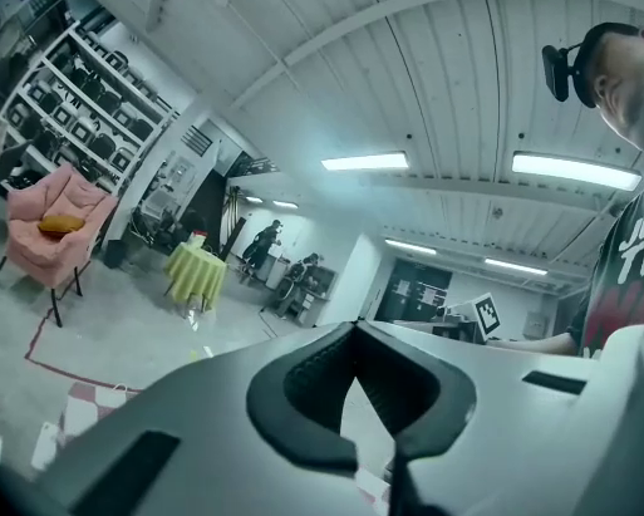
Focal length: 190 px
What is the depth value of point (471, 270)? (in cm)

419.1 cm.

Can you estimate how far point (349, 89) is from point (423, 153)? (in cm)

Roughly 112.8 cm.

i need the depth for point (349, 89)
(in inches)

I'd say 58.5 in.

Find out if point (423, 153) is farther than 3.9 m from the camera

No.

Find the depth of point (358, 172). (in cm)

289.2 cm from the camera.

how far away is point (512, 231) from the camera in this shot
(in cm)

Point (512, 231) sits about 214.9 cm away.

